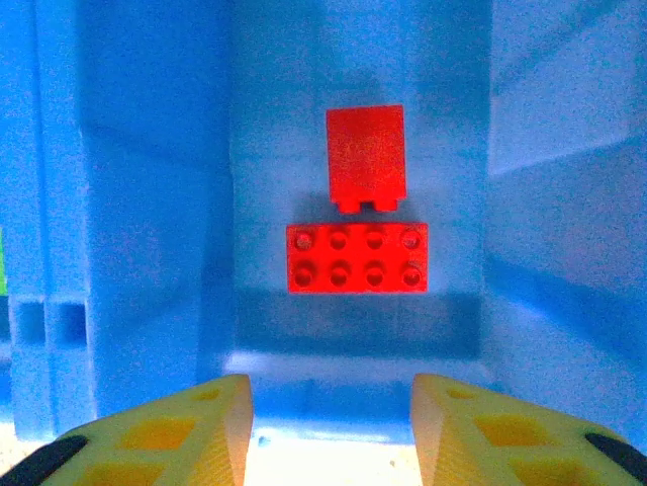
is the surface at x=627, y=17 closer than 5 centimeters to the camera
No.

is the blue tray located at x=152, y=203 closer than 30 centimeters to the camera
Yes.

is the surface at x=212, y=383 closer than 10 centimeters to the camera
Yes.

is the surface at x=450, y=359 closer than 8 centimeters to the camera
No.

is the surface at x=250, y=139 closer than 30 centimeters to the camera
Yes.

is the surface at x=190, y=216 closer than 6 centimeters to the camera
No.

